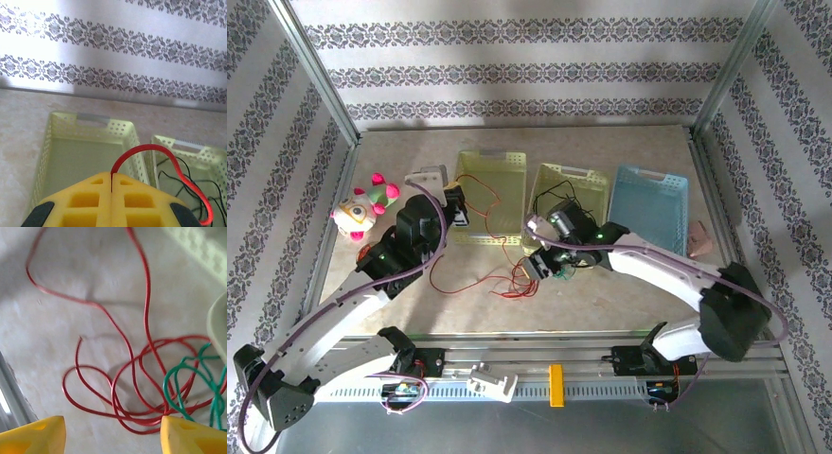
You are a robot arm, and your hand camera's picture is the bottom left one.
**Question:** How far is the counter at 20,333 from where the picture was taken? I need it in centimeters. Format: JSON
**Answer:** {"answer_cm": 28.0}

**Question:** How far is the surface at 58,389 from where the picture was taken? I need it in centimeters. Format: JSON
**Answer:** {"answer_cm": 24.2}

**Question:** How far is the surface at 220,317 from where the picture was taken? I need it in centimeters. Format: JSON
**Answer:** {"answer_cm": 11.3}

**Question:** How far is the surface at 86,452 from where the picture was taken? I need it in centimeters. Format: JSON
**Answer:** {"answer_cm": 21.7}

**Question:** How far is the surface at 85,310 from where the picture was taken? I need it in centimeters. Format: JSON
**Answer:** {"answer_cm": 24.7}

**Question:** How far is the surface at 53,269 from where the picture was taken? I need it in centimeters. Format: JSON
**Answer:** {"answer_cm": 27.6}

